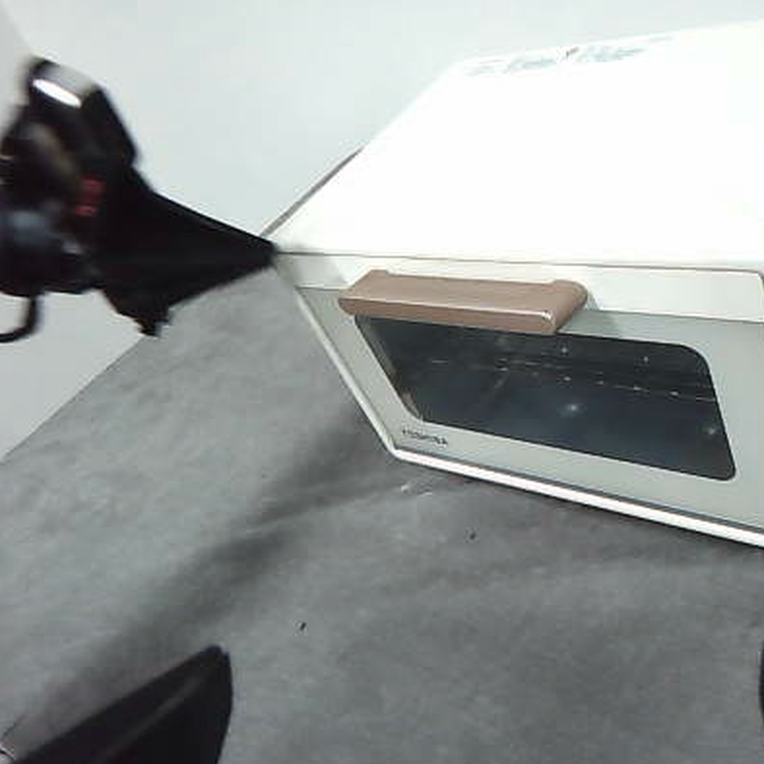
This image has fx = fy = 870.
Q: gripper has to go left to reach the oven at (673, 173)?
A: Nope
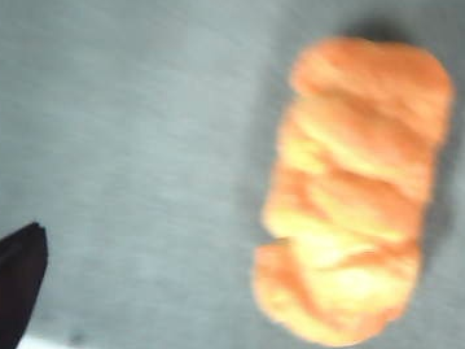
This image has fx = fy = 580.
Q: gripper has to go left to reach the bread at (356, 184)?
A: Nope
